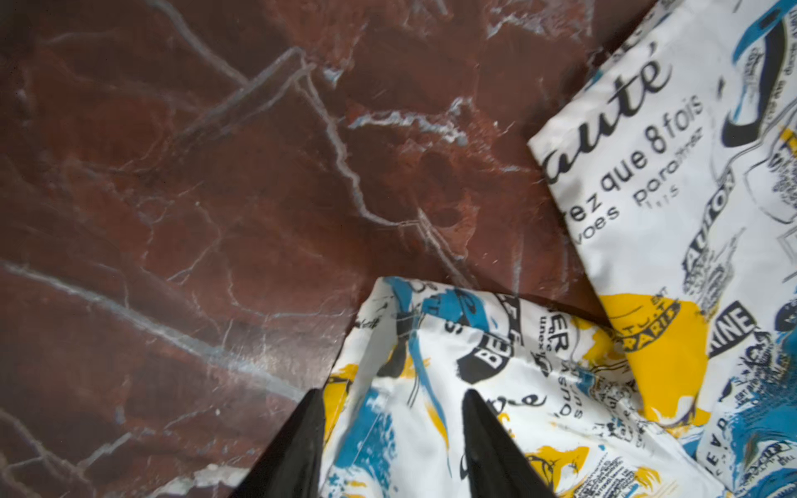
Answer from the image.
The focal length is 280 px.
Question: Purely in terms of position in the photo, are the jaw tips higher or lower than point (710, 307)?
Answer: Lower.

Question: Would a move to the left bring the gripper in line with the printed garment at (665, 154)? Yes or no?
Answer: No.

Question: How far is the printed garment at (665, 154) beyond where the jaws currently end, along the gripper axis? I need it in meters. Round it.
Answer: Approximately 0.07 m.

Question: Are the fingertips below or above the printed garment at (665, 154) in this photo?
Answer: Below.

